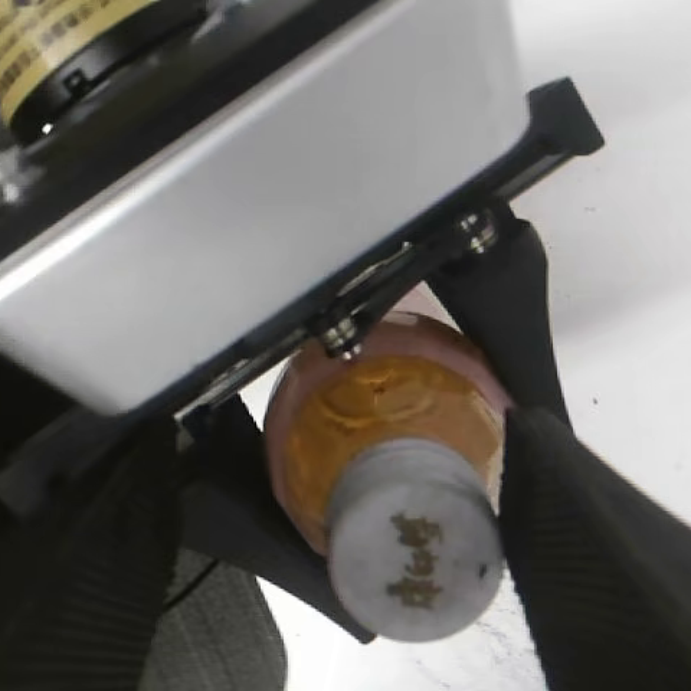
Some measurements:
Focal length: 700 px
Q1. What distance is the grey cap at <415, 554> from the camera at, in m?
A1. 0.114 metres

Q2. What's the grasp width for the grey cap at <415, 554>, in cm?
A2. 2.7 centimetres

